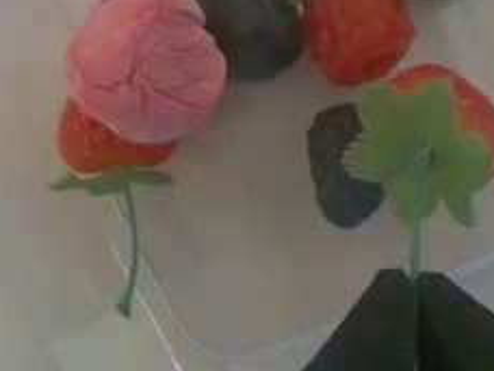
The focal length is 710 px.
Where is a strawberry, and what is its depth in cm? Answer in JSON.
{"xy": [92, 146], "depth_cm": 14.1}
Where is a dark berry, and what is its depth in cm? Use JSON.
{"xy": [245, 1], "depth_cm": 14.0}
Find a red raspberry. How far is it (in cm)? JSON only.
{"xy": [356, 20], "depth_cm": 14.1}
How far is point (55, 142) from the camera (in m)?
0.162
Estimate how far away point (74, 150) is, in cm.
14.4
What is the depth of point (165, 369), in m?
0.171
